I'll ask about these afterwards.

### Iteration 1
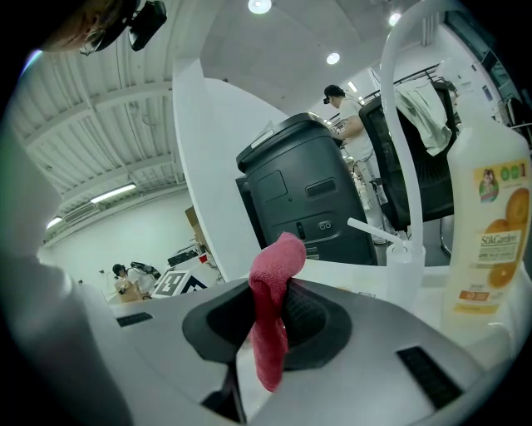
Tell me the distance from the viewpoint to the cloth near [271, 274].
3.5 in


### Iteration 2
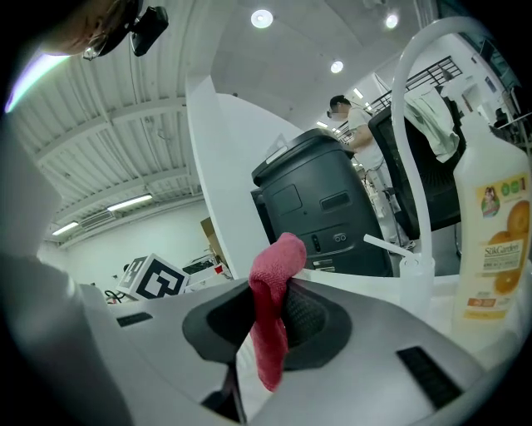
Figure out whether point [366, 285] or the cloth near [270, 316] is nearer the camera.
The cloth near [270, 316]

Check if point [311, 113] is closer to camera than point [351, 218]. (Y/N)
N

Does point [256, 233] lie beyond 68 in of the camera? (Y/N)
N

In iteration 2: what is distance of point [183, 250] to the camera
137.8 in


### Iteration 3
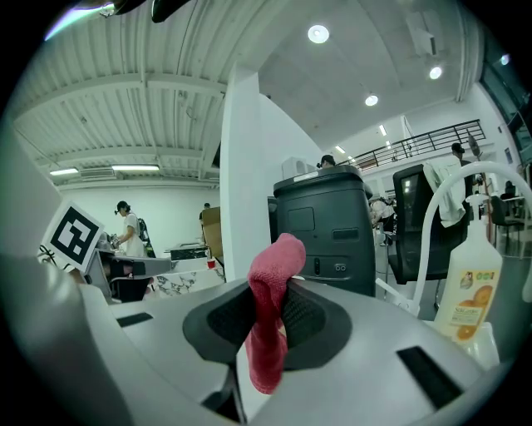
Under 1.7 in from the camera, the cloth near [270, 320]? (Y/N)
N

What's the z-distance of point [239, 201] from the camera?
26.5 in

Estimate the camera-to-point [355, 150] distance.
183.9 in

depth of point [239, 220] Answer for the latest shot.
26.2 in

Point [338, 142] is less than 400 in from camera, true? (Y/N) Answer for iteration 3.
Y

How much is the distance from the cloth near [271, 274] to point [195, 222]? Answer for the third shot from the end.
74.2 in

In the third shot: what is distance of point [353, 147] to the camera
179.9 in

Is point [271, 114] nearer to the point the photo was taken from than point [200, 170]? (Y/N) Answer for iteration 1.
N

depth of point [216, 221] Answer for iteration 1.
24.3 in

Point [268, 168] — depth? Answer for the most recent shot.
82.6 in

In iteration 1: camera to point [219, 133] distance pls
26.9 in

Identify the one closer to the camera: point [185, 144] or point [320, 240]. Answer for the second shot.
Point [320, 240]

